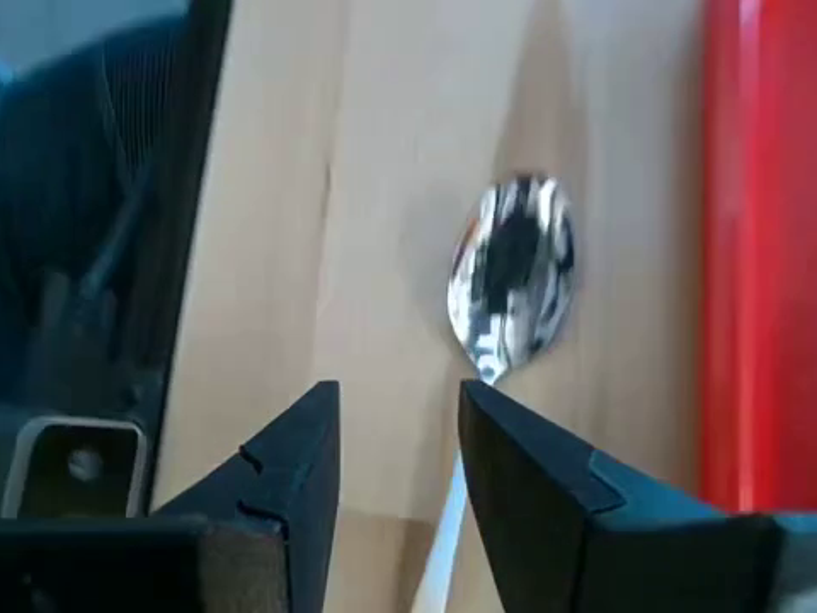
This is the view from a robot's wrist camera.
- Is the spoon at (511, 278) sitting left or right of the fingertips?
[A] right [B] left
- A
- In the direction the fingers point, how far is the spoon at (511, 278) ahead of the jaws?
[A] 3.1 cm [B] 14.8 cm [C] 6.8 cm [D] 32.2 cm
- C
